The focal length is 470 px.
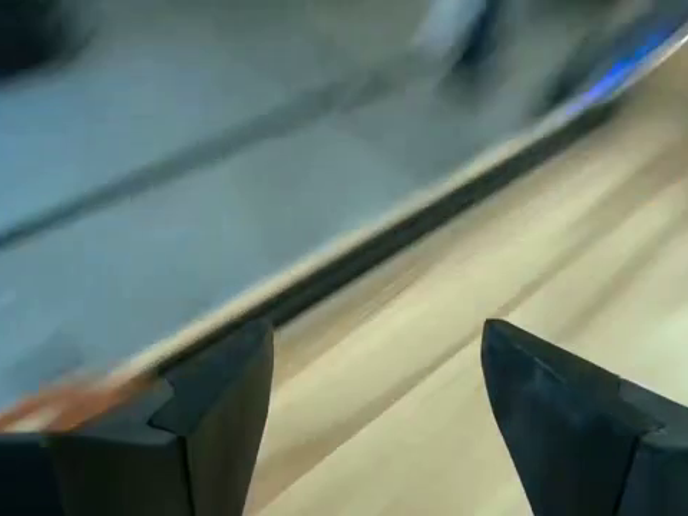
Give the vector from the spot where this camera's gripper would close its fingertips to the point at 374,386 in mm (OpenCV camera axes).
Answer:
(11, 65, 198)

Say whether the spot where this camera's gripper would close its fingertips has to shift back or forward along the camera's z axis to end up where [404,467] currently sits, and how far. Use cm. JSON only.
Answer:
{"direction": "forward", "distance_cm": 16.8}

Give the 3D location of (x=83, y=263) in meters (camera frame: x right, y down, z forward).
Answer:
(-0.782, 0.015, 1.381)

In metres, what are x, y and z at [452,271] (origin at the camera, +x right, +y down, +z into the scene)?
(0.083, 0.011, 0.359)

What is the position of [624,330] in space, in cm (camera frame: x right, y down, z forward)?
(19.6, 5.1, 32.4)

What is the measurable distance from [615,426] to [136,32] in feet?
8.02

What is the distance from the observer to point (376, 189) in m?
1.54

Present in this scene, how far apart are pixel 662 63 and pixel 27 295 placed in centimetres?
152.5

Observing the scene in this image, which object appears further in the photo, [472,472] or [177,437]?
[472,472]

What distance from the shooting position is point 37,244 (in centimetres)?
141.4

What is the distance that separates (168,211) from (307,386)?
52.41 inches

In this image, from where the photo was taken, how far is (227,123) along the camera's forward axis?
5.658 feet

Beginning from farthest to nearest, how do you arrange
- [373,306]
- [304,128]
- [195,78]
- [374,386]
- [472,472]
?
1. [195,78]
2. [304,128]
3. [373,306]
4. [374,386]
5. [472,472]

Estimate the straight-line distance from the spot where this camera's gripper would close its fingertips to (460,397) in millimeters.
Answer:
215

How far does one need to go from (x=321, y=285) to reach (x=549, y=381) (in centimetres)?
27.9

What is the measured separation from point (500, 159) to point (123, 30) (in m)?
2.20

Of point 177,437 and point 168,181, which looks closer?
point 177,437

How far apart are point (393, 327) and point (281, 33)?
6.682 feet

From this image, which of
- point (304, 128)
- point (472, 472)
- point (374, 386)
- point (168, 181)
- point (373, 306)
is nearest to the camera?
point (472, 472)

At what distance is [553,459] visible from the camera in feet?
0.26

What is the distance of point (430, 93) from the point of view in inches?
71.39

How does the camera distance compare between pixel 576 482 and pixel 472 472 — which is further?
pixel 472 472

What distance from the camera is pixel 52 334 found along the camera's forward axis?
4.106ft

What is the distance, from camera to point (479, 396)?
30.1 cm

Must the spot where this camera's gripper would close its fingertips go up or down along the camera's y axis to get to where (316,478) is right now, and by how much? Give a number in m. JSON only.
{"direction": "down", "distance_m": 0.112}

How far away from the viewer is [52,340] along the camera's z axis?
1.24 meters

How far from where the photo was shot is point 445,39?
201.8 centimetres
